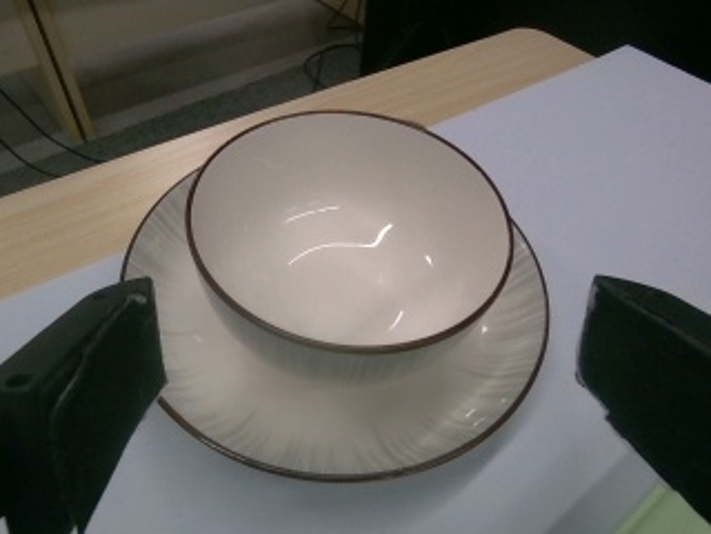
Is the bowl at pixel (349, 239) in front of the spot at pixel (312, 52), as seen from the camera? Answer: yes
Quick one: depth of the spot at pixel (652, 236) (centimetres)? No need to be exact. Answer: 29 centimetres
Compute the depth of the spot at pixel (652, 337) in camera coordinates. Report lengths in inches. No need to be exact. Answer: 3 inches
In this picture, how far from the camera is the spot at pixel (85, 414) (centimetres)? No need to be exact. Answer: 6 centimetres
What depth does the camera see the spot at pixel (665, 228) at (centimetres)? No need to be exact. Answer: 29 centimetres
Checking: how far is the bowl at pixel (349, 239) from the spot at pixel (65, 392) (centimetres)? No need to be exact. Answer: 18 centimetres
